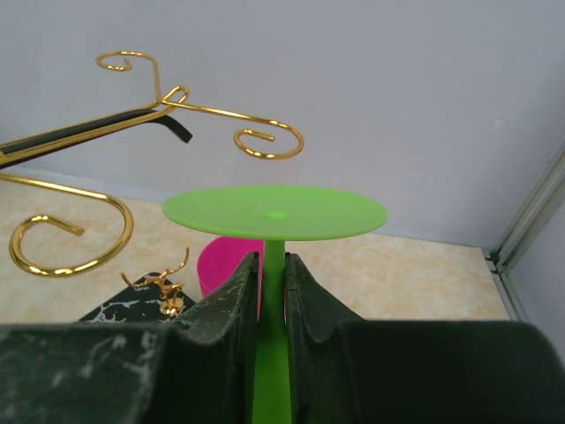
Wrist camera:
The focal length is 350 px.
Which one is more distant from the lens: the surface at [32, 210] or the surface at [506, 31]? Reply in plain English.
The surface at [32, 210], it's more distant.
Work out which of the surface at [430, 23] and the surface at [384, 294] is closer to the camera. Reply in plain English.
Should be the surface at [430, 23].
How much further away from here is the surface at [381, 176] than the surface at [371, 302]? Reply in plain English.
Just about 2.9 in.
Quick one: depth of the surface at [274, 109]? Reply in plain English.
Somewhere near 20.4 in.
